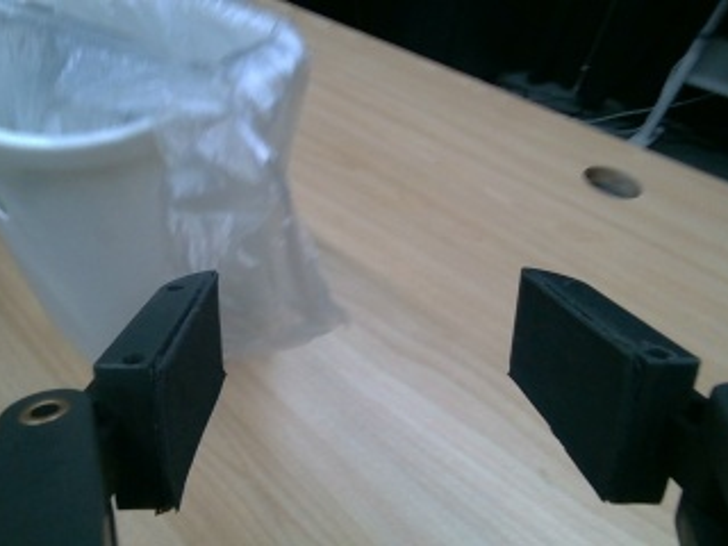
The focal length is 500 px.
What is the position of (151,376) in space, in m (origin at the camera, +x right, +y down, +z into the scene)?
(-0.028, 0.014, 0.064)

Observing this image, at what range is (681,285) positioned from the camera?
1.208ft

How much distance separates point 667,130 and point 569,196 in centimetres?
195.0

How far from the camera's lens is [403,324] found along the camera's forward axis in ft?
1.006

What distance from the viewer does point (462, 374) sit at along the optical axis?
28.7 cm

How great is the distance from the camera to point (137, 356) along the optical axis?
6.7 centimetres

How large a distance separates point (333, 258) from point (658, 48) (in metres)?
2.116

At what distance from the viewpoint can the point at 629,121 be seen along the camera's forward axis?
2.022 m

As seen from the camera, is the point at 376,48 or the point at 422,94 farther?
the point at 376,48

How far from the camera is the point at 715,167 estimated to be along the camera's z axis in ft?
6.224

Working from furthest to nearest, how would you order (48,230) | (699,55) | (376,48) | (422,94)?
(699,55), (376,48), (422,94), (48,230)

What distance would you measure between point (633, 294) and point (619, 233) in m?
0.068

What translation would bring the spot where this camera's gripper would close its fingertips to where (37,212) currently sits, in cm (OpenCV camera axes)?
(-10.6, -2.6, 3.9)

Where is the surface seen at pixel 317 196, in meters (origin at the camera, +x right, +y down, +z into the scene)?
(-0.037, -0.059, 0.382)

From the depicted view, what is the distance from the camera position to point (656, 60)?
1.940 meters

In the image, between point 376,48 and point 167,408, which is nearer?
point 167,408

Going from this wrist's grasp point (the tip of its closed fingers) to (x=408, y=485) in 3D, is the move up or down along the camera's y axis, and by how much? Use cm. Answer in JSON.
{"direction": "down", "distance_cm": 9.5}

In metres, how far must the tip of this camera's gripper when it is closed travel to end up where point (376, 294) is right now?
0.208

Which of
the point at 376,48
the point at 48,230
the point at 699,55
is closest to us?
the point at 48,230

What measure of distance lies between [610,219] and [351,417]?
0.932 ft

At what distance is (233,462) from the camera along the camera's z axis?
230 mm

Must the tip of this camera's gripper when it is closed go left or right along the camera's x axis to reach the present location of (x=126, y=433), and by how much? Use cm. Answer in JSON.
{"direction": "left", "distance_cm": 3.2}

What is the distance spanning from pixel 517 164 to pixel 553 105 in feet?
6.044

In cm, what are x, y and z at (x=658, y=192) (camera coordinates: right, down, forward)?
(25.8, -7.1, 45.3)

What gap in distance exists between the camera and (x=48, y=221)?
0.154 m

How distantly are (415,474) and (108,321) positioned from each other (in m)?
0.158

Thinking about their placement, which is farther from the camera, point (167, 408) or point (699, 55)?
point (699, 55)
